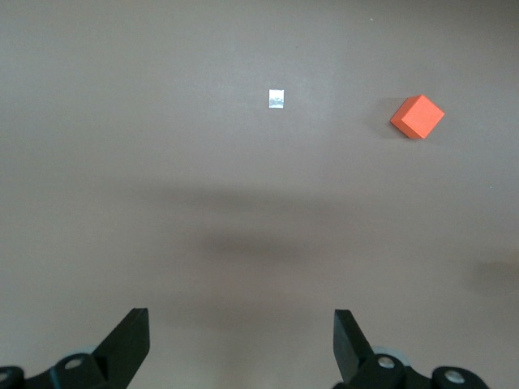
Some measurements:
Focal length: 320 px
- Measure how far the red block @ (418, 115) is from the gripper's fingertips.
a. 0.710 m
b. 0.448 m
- b
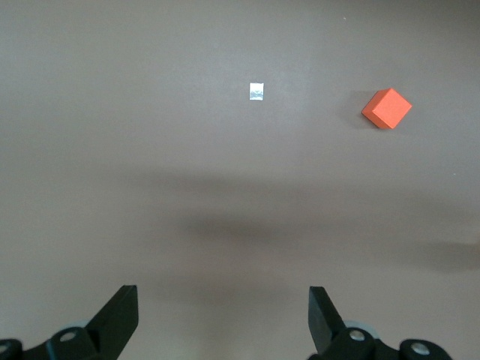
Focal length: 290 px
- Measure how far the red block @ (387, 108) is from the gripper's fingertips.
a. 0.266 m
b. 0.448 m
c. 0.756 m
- b
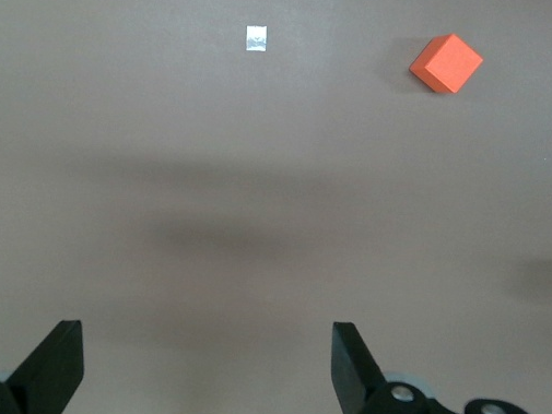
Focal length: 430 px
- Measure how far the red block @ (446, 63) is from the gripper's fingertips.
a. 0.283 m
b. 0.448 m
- b
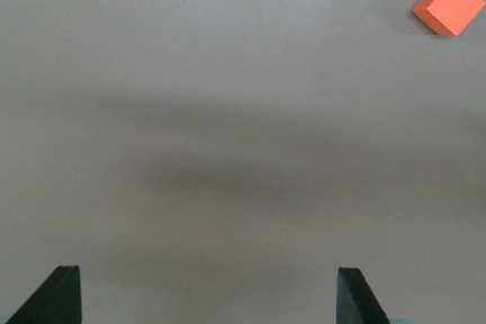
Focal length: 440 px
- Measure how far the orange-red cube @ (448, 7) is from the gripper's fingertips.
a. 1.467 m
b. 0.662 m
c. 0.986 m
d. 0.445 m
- d
